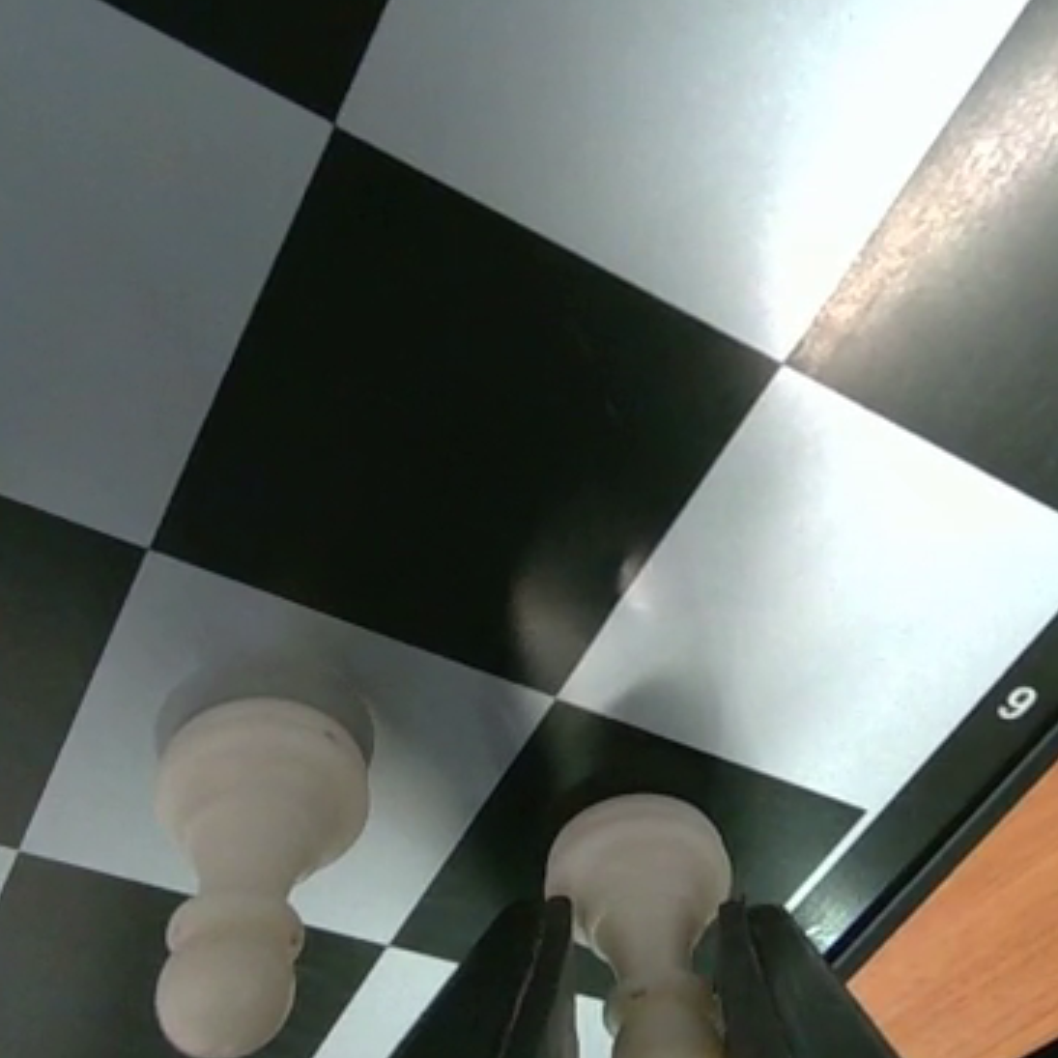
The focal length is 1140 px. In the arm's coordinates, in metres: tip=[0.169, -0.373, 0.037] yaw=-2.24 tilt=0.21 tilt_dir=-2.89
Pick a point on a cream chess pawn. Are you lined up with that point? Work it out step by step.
Cream chess pawn: pixel (639, 876)
Where the gripper would land: (649, 971)
Offset right in the picture ≈ 0.000 m
Offset up in the picture ≈ 0.010 m
Picture right, in the arm's axes = (cos(yaw), sin(yaw)) = (cos(-2.24), sin(-2.24)) = (-0.620, -0.784)
Picture up, in the arm's axes = (-sin(yaw), cos(yaw)) = (0.784, -0.620)
Move = offset right · picture right + offset up · picture up = 0.000 · (-0.620, -0.784) + 0.010 · (0.784, -0.620) = (0.008, -0.006) m
Target = tip + move = (0.169, -0.373) + (0.008, -0.006) = (0.177, -0.379) m
Length of the move = √(0.008² + (-0.006)²) = 0.010 m
Lined up (within 0.02 m)? 0.010 < 0.02, so yes
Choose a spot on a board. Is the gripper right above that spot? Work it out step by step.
Board: pixel (453, 415)
Where the gripper would land: (649, 971)
Offset right in the picture ≈ -0.012 m
Offset up in the picture ≈ 0.049 m
Picture right, in the arm's axes = (cos(yaw), sin(yaw)) = (cos(-2.24), sin(-2.24)) = (-0.620, -0.784)
Picture up, in the arm's axes = (-sin(yaw), cos(yaw)) = (0.784, -0.620)
Move = offset right · picture right + offset up · picture up = -0.012 · (-0.620, -0.784) + 0.049 · (0.784, -0.620) = (0.046, -0.021) m
Target = tip + move = (0.169, -0.373) + (0.046, -0.021) = (0.215, -0.394) m
Length of the move = √(0.046² + (-0.021)²) = 0.051 m
Lined up (within 0.02 m)? 0.051 ≥ 0.02, so no
